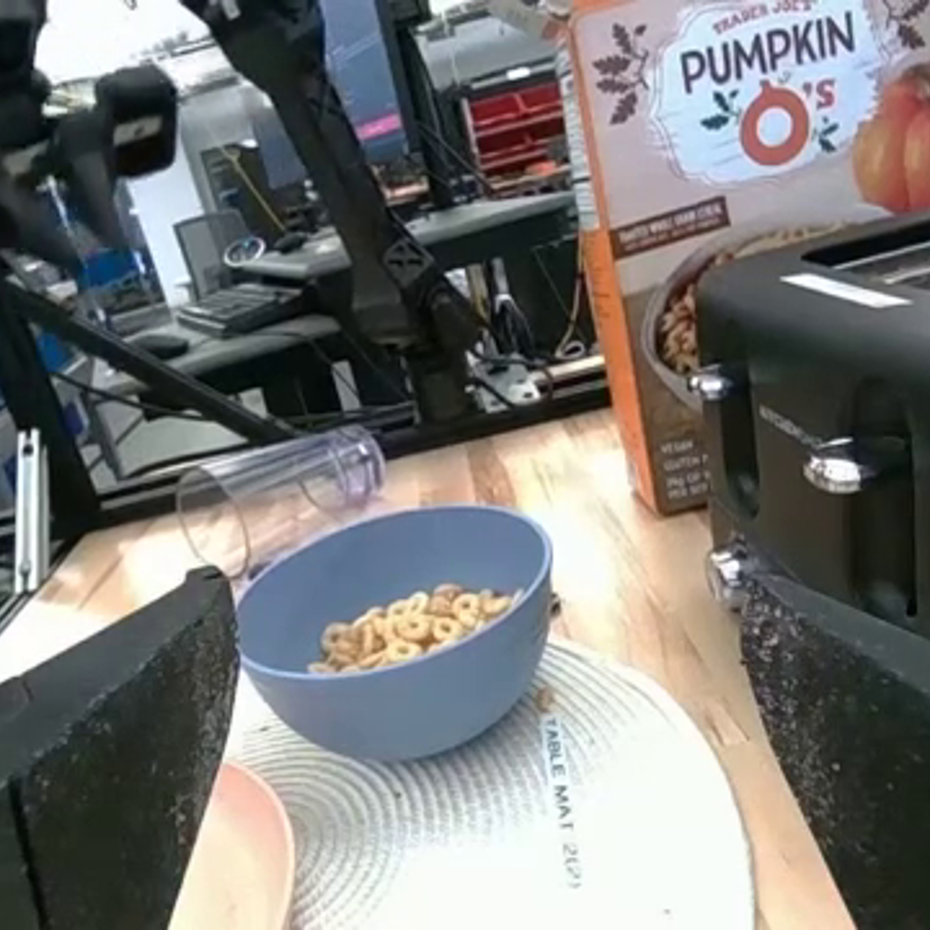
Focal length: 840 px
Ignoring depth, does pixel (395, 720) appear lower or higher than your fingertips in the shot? In the shot, pixel (395, 720) appears lower than the fingertips.
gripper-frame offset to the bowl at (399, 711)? Estimate: 16 millimeters left, 143 millimeters down and 170 millimeters forward.
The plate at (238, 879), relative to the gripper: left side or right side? The answer is left.
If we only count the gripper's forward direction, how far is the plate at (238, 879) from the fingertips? Estimated 146 millimeters.
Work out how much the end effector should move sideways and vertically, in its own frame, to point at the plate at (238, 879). In the gripper frame, pointing the fingers straight at the plate at (238, 879) calls for a shift of 77 millimeters left and 203 millimeters down.
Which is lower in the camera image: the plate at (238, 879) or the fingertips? The plate at (238, 879) is lower in the camera image.
